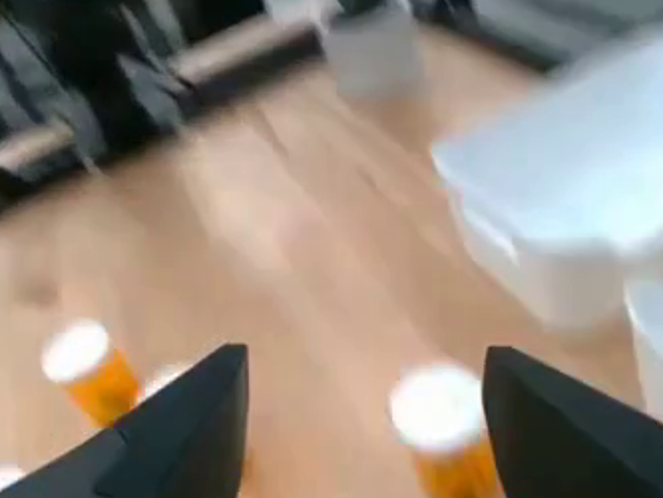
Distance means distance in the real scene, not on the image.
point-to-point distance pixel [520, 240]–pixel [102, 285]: 14.1 inches.
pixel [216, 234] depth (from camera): 22.0 inches.
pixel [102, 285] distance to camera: 21.5 inches.
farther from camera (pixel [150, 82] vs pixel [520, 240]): Pixel [150, 82].
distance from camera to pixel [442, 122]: 23.4 inches.
